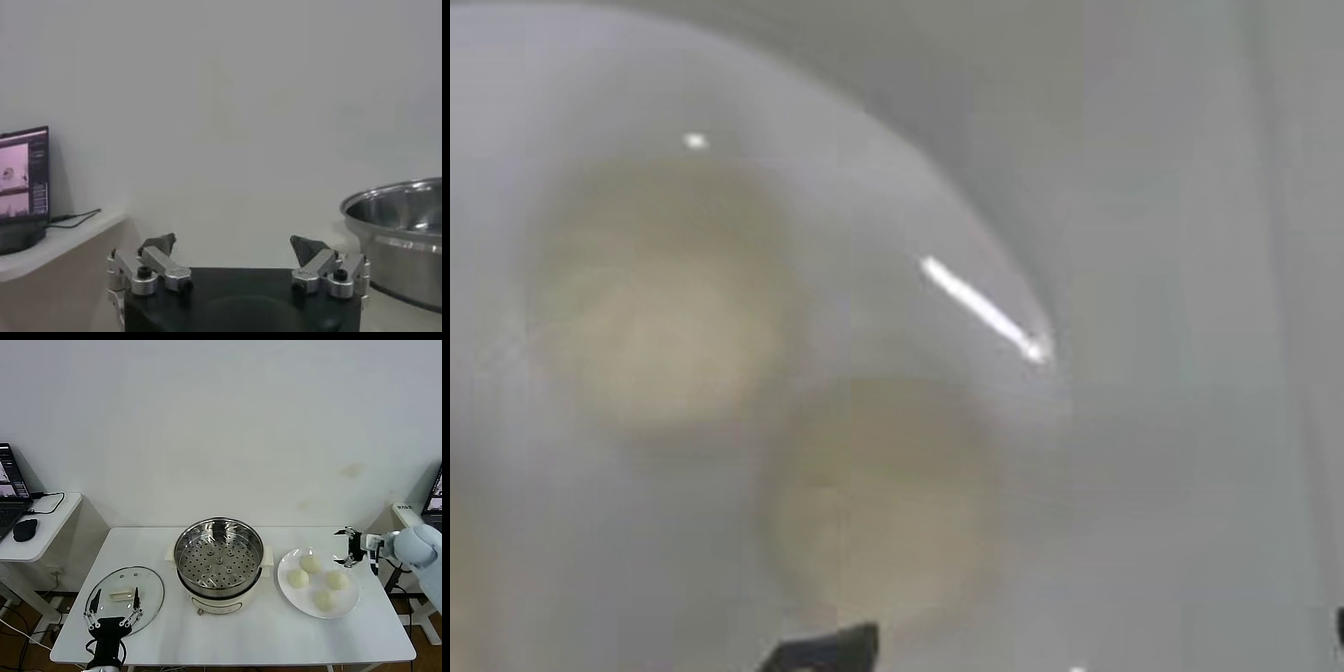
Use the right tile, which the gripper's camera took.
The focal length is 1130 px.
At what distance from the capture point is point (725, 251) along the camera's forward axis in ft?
1.231

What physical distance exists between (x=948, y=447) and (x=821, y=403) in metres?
0.049

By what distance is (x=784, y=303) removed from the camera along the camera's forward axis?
382 mm

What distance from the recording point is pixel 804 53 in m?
0.417

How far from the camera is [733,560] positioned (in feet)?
1.179

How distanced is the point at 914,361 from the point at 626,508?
10.9 centimetres

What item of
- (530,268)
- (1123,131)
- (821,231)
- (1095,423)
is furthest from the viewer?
(1123,131)

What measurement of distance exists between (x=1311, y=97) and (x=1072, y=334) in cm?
18.8

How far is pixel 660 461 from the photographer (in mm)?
357

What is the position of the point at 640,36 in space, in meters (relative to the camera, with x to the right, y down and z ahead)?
(-0.077, -0.091, 0.364)

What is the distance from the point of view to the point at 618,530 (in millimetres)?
346

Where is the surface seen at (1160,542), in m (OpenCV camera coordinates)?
(0.106, 0.083, 0.440)

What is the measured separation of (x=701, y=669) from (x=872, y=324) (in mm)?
126

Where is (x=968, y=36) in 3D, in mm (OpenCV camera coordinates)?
(30, -119, 454)

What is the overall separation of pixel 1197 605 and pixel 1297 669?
2.47 inches

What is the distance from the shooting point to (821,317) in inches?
15.34

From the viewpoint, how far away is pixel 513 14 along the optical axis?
347mm

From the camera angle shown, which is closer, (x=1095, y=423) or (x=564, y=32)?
(x=564, y=32)

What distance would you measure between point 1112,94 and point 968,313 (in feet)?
0.461

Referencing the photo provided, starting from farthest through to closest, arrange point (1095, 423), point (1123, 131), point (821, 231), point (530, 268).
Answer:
point (1123, 131), point (1095, 423), point (821, 231), point (530, 268)

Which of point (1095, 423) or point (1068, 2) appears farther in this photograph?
point (1068, 2)

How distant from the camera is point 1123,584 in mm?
425

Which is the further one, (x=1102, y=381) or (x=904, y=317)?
(x=1102, y=381)
